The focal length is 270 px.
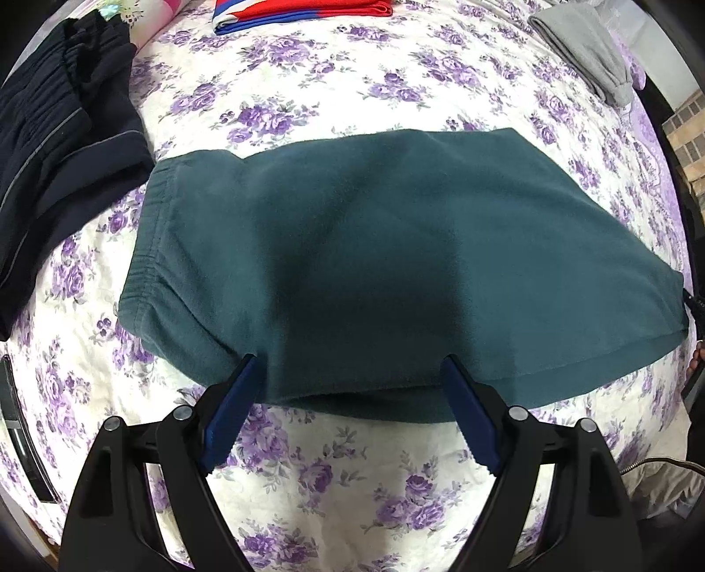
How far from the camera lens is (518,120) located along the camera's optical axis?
183mm

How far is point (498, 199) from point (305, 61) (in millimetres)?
191

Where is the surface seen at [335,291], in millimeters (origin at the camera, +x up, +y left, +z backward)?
(-1, 6, -125)

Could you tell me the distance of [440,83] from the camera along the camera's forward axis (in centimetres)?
17.8

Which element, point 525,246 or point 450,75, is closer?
point 525,246

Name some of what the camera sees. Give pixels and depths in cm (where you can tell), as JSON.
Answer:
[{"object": "floral bedspread", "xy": [352, 474], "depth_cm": 12.3}, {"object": "grey folded garment", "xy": [586, 53]}]

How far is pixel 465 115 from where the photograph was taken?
0.172 m

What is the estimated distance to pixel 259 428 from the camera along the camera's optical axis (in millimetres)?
125

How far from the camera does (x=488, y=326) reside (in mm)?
128

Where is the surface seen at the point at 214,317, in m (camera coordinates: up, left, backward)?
(-0.013, 0.064, -0.117)

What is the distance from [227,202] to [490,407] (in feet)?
0.471

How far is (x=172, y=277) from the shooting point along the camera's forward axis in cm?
11.1

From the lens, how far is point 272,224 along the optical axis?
0.406 ft

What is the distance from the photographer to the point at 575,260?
13.8 centimetres

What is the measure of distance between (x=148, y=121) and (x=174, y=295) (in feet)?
0.547

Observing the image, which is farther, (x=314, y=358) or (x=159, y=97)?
(x=159, y=97)

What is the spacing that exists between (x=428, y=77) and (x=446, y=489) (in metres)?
0.310

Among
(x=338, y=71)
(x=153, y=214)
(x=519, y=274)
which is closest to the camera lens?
(x=153, y=214)
